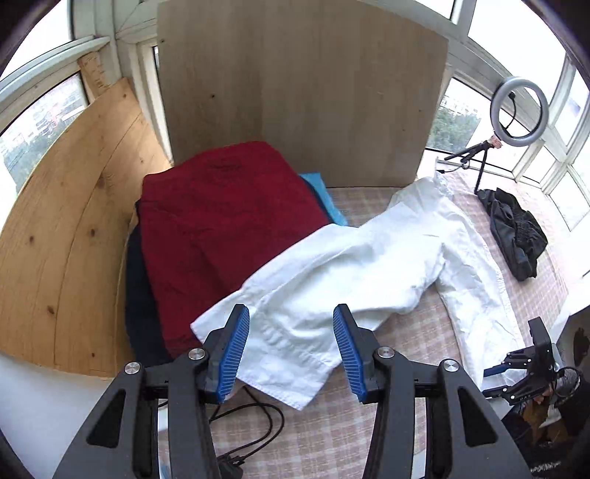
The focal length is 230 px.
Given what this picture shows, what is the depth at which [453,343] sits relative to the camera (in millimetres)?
308

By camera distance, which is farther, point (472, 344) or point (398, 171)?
point (398, 171)

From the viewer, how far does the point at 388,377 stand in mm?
62

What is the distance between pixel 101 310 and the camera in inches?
8.15

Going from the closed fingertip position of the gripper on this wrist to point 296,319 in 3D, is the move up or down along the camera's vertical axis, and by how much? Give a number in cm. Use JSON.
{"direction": "down", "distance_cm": 2.5}

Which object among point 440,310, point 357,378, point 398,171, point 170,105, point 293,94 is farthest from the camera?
point 398,171

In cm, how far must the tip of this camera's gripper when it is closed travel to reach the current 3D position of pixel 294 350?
8.0

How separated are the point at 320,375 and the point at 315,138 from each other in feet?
1.157

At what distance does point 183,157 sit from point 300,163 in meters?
0.203

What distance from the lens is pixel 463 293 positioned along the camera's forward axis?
35.8 centimetres

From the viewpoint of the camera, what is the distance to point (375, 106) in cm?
33.2

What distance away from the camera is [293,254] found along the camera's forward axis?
0.687 ft

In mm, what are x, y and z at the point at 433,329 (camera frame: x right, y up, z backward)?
(248, -138, -323)

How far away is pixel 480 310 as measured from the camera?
13.49 inches

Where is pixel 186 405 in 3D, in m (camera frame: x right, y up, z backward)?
(-0.030, -0.045, -0.049)

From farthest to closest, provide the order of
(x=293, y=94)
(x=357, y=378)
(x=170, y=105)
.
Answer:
(x=293, y=94) → (x=170, y=105) → (x=357, y=378)

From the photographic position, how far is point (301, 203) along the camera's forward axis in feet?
0.817

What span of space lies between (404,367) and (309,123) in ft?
1.201

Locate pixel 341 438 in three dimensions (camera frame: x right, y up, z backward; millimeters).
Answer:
(70, -264, -231)

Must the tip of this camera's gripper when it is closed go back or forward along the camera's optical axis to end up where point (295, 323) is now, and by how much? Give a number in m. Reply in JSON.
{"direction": "forward", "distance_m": 0.059}

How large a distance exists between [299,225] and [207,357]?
0.578 ft

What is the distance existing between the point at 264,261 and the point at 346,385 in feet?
0.718

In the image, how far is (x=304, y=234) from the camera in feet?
0.741

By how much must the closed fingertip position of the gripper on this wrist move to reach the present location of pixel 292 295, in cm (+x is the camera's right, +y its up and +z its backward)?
(0.1, -0.5, -6.8)

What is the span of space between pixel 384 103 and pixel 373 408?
20.10 inches

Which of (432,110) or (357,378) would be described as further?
(432,110)
